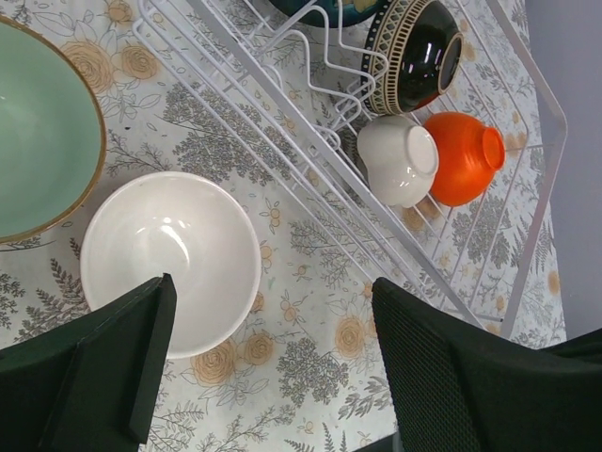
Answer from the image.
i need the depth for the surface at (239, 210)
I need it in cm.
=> 28.0 cm from the camera.
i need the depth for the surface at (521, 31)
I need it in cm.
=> 72.7 cm from the camera.
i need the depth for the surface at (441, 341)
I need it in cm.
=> 8.6 cm from the camera.
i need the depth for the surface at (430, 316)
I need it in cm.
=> 10.1 cm from the camera.
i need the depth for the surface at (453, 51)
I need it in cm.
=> 36.4 cm from the camera.
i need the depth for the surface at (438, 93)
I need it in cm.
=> 37.8 cm from the camera.
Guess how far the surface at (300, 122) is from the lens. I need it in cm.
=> Close to 24.9 cm.
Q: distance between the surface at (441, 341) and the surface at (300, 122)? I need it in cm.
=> My estimate is 18.7 cm.
